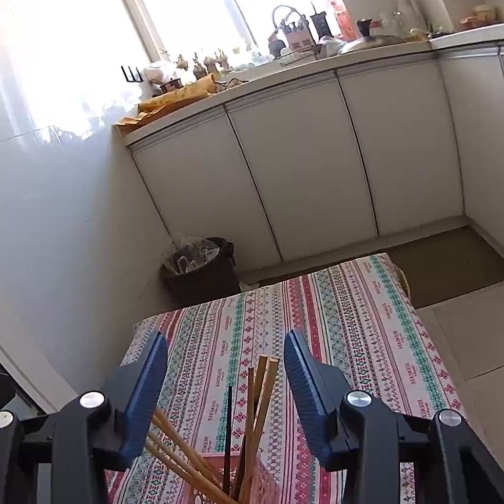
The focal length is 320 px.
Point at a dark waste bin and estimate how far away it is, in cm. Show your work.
Position in the image: (213, 279)
Opposite edges: (164, 281), (234, 262)
Apparent size = sqrt((234 - 164)^2 + (281 - 262)^2) = 73 px
Actual size ≈ 25.4 cm
Depth = focal length * actual size / apparent size = 320 * 25.4 / 73 = 111.3 cm
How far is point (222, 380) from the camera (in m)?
0.525
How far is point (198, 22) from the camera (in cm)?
137.4
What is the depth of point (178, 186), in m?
1.166
